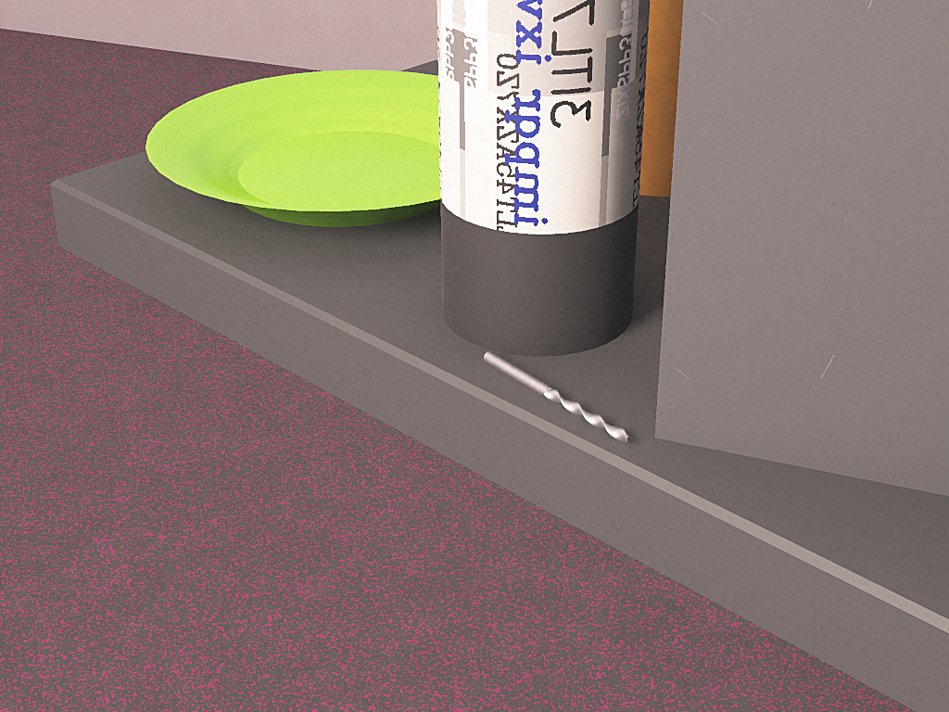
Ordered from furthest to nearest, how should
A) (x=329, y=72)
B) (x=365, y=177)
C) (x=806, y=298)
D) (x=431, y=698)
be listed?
(x=431, y=698), (x=329, y=72), (x=365, y=177), (x=806, y=298)

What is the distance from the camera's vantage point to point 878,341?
1.197ft

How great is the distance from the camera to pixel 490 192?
420mm

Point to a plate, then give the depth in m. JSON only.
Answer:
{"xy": [310, 146], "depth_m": 0.581}

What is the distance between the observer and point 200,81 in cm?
356.5

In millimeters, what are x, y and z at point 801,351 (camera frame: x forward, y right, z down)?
(374, 83, -1)

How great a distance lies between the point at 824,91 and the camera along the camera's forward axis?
1.119ft

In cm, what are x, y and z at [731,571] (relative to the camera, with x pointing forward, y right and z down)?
(37.6, 6.5, 5.5)

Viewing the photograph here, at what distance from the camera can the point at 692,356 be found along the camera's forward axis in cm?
38.6

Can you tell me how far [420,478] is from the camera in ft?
6.785

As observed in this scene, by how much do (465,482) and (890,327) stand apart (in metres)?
1.711

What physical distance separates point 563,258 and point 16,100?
10.704ft

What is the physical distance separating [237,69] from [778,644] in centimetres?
234.9

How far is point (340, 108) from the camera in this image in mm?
602

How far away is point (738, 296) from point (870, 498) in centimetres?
6.2

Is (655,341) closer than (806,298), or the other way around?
(806,298)

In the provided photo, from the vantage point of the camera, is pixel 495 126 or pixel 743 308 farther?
pixel 495 126

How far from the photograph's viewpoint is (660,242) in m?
0.512
